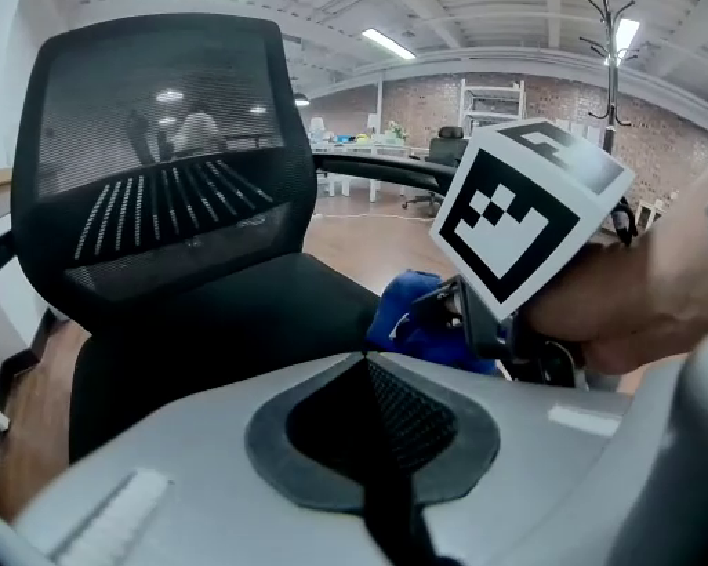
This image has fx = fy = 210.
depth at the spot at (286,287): 35.4 cm
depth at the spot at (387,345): 24.3 cm
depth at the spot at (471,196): 8.3 cm
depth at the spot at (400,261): 137.3 cm
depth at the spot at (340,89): 388.5 cm
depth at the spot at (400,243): 159.0 cm
